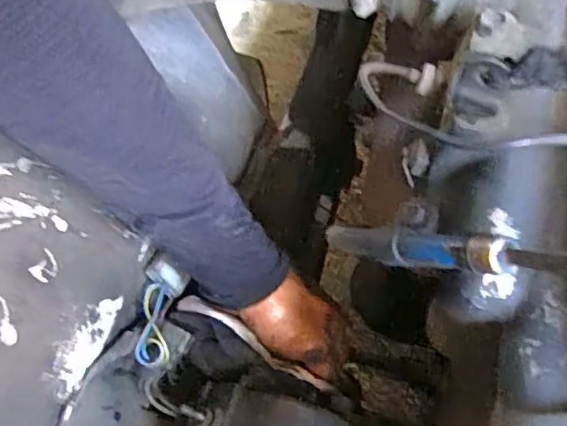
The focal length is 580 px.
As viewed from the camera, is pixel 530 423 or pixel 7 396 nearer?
pixel 530 423

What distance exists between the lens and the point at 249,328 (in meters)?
0.39

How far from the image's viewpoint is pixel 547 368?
0.20 meters

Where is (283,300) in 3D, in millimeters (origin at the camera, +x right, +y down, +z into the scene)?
(0, 57, 383)

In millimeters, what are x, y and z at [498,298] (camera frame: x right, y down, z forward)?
(84, 33, 222)

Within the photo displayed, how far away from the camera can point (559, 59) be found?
0.19 m

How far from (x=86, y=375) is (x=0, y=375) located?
0.158ft

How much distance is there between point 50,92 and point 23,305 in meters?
0.14

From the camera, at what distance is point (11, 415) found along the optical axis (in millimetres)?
348

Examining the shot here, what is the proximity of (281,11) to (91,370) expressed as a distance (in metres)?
1.39

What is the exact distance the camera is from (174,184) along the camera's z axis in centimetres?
33.5

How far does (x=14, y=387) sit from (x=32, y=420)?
2.2 cm

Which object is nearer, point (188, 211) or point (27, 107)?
point (27, 107)

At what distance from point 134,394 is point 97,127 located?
0.724 ft

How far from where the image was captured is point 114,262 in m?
0.40

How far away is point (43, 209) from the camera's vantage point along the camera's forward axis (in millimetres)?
378

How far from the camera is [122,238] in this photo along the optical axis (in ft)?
1.32

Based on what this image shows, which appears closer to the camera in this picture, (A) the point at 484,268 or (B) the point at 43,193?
(A) the point at 484,268

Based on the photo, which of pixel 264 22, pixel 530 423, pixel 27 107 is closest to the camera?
pixel 530 423

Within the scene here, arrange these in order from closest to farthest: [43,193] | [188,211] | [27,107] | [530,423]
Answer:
1. [530,423]
2. [27,107]
3. [188,211]
4. [43,193]

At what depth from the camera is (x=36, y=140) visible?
0.992 ft

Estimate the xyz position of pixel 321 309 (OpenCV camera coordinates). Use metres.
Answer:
(0.026, 0.066, 0.397)
